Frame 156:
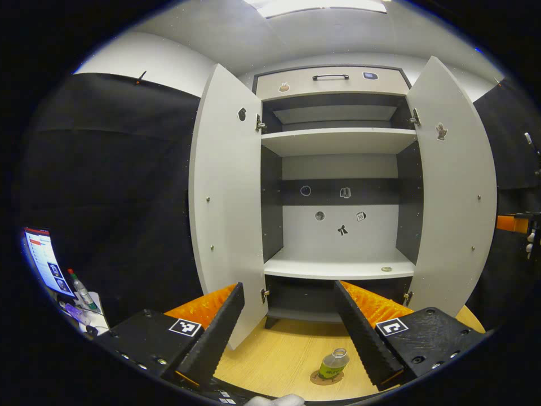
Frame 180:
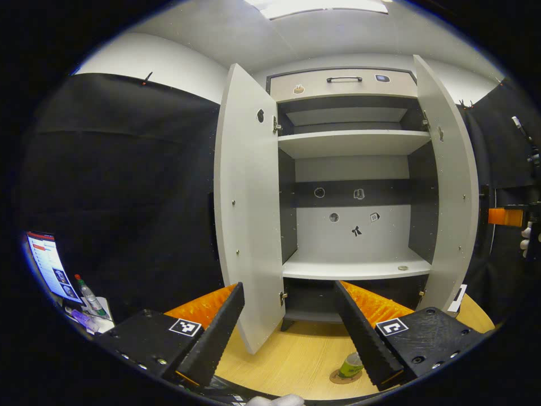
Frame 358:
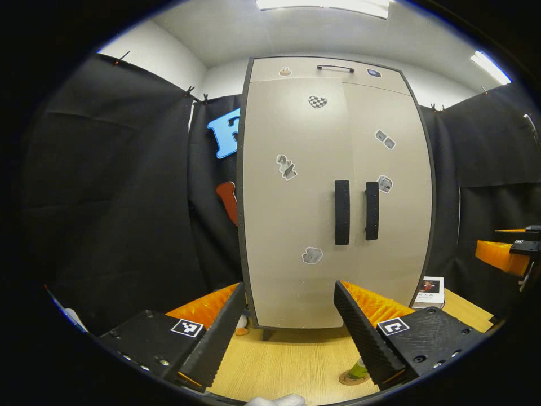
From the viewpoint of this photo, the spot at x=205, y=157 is 978 millimeters away.
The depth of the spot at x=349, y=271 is 286 millimeters.
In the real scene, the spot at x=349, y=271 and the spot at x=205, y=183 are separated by 908 millimeters, point to point.
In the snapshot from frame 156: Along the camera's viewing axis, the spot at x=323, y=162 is 706 millimeters out.
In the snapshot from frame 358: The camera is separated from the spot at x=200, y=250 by 998 millimeters.
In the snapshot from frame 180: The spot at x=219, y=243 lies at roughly 283 millimeters from the camera.
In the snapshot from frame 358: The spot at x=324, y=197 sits 291 millimeters from the camera.
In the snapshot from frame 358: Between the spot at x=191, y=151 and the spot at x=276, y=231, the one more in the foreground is the spot at x=276, y=231.
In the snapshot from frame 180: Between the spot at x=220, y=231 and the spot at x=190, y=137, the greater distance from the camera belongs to the spot at x=190, y=137.
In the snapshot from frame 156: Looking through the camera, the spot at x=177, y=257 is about 950 millimeters away.
